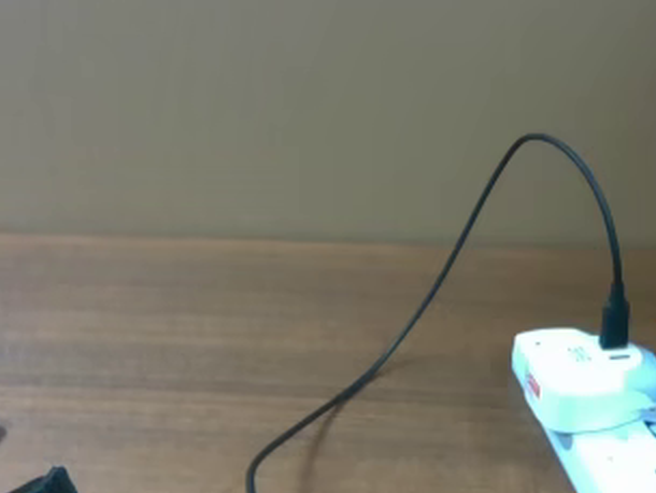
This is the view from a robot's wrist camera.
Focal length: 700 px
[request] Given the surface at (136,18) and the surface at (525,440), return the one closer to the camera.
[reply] the surface at (525,440)
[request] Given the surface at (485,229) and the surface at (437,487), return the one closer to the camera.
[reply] the surface at (437,487)
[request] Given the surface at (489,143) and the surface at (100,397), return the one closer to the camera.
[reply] the surface at (100,397)
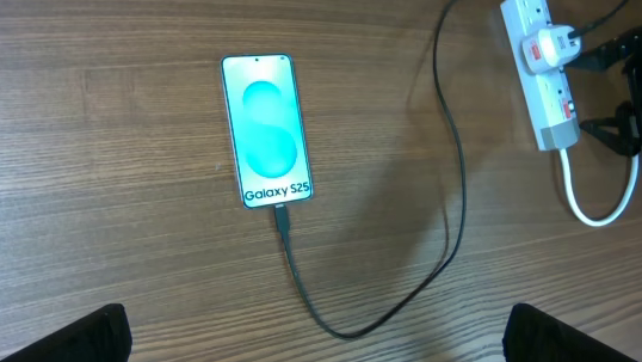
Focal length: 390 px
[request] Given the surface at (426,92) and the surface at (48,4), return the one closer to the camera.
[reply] the surface at (48,4)
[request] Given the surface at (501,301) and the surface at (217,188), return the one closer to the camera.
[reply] the surface at (217,188)
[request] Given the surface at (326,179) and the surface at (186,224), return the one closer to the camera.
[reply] the surface at (186,224)
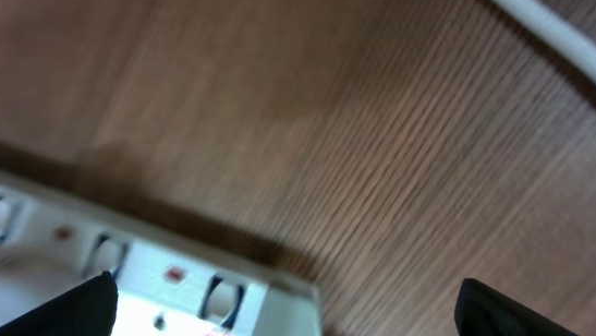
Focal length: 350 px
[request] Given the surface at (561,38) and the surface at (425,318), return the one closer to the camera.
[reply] the surface at (561,38)
